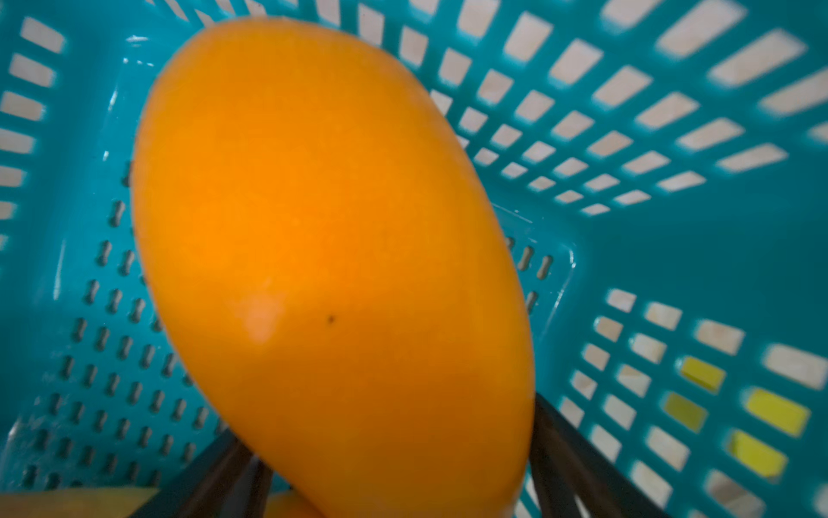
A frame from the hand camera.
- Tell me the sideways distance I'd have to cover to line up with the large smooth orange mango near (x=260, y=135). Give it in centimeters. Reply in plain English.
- Compared with the fingertips, the large smooth orange mango near (x=260, y=135) sits off to the side by 2.8 centimeters to the left.
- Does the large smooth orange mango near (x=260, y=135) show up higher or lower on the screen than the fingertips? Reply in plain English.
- In the photo, the large smooth orange mango near (x=260, y=135) appears higher than the fingertips.
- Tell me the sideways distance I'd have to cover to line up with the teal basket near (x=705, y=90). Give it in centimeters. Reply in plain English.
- Compared with the fingertips, the teal basket near (x=705, y=90) sits off to the side by 6.5 centimeters to the right.
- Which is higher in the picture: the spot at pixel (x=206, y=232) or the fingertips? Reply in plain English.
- In the picture, the spot at pixel (x=206, y=232) appears higher than the fingertips.
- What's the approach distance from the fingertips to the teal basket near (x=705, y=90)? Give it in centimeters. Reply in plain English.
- Only counting the approach direction, the teal basket near (x=705, y=90) is forward of the fingertip plane by 0.9 centimeters.
